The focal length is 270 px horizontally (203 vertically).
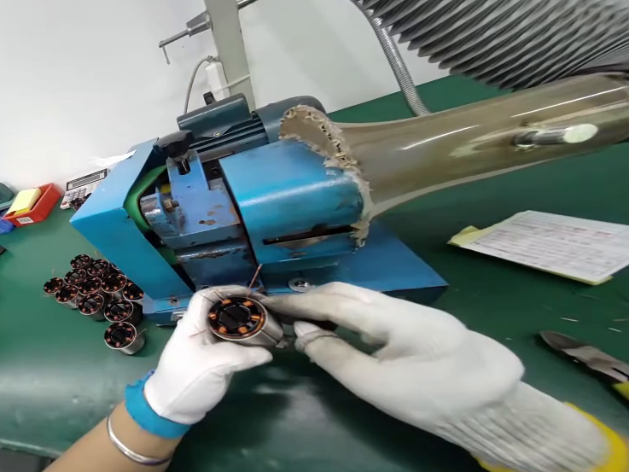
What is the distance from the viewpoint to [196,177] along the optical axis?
28.8 cm

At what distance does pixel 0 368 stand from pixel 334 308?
0.477 meters

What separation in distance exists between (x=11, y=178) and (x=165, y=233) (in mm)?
876

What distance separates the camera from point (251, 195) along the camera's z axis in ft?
0.764

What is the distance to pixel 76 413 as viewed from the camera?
0.225 metres

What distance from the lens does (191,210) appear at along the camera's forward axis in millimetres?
249

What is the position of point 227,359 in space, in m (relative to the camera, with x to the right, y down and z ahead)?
(-0.042, 0.106, 0.181)

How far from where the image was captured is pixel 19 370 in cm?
24.4

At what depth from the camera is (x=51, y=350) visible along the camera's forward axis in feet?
0.917

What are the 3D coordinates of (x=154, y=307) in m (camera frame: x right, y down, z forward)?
(-0.152, 0.112, 0.290)

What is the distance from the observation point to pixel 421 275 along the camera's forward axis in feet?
1.135

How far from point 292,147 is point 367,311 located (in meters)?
0.195

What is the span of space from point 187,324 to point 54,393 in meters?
0.268

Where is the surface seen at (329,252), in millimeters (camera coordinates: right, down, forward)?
(13, 18, 287)

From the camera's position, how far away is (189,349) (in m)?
0.187

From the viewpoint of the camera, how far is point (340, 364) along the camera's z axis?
206 mm

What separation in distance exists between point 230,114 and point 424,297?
348 millimetres

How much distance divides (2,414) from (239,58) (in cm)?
85.8
